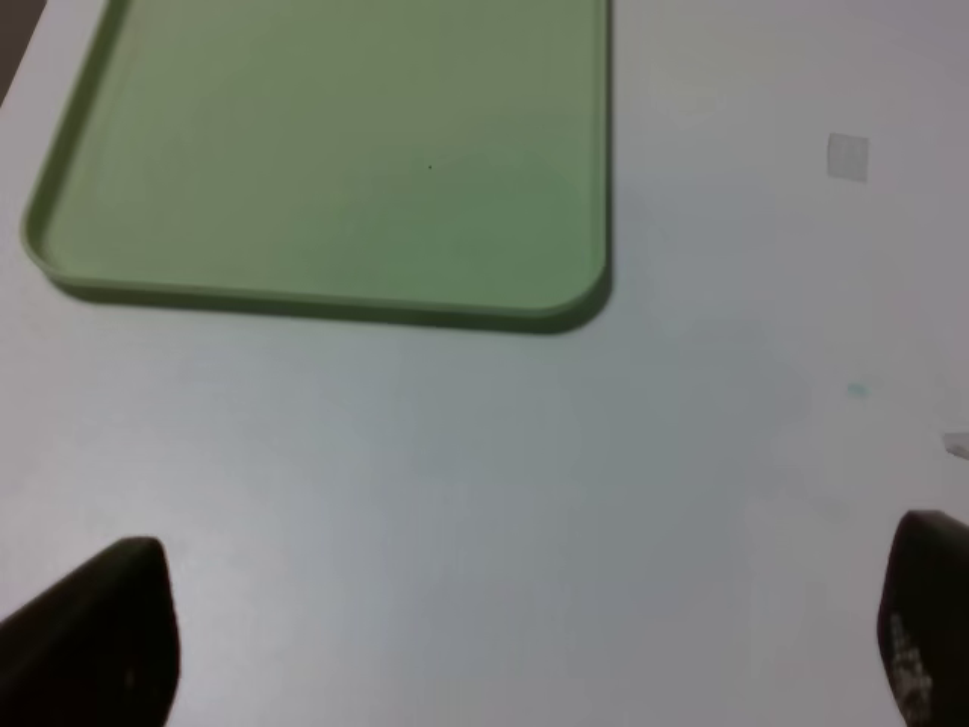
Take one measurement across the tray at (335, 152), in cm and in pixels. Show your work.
Physical size ≈ 27.1 cm
Opposite edges: (43, 166), (610, 166)
Size in pixels = 610 - 43 = 567 px
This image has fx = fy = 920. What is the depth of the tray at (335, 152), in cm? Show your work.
Distance from the camera = focal length * physical size / size in pixels = 920 * 27.1 / 567 = 44.0 cm
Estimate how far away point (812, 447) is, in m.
0.390
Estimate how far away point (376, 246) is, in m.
0.431
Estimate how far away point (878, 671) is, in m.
0.345
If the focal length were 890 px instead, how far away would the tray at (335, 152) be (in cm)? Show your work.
Distance from the camera = focal length * physical size / size in pixels = 890 * 27.1 / 567 = 42.5 cm
